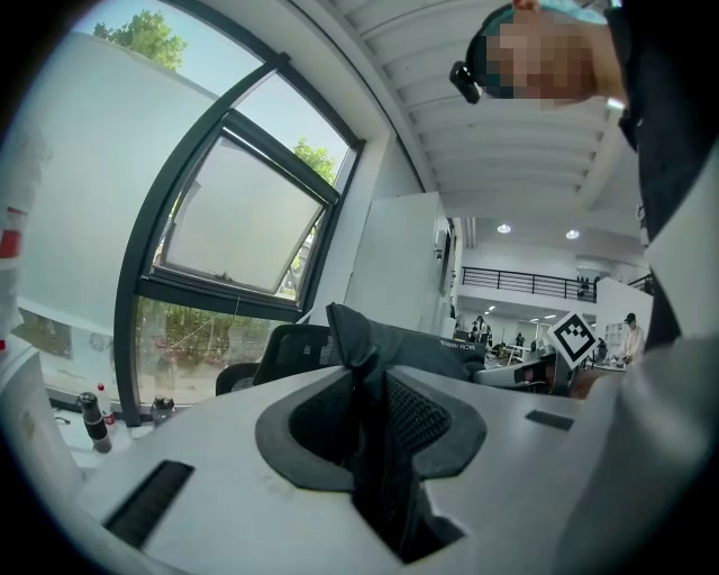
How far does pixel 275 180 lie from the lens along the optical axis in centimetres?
88.4

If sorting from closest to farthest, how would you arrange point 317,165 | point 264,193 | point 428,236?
point 428,236 < point 264,193 < point 317,165

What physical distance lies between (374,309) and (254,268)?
81.8 cm

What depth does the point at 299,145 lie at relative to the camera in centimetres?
90.2

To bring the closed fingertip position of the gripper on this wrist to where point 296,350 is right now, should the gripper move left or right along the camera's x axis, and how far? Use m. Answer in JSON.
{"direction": "left", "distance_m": 0.184}

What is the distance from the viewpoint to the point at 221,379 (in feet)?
1.014

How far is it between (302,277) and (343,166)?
98.1cm

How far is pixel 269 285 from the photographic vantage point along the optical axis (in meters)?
1.116

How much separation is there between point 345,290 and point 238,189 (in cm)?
85.1

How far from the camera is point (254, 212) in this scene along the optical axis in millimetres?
874

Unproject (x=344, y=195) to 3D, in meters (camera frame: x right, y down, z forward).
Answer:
(-0.129, -0.672, 1.175)

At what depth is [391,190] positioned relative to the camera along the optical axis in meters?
1.232

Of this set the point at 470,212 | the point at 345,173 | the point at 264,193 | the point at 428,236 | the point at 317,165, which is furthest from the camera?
the point at 470,212

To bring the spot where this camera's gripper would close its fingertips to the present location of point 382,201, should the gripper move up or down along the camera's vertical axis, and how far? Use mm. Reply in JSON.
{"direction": "up", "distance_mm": 565}

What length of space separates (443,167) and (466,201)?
54.3cm

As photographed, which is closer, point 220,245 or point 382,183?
point 220,245

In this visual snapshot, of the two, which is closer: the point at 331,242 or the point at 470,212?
the point at 331,242

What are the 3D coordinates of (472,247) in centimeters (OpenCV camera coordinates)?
(484.6, -167.4, 656.9)

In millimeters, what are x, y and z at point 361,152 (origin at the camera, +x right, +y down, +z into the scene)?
(-4, -1168, 1254)

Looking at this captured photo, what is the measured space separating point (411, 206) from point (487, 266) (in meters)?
7.198

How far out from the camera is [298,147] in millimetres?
902

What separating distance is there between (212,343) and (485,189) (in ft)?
9.803

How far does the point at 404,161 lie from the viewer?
1402mm

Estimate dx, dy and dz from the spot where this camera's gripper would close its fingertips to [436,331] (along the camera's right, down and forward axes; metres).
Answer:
(0.470, 0.243, 0.904)

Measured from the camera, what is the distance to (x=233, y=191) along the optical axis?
739 mm

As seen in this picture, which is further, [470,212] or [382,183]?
[470,212]

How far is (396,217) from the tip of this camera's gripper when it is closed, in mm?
891
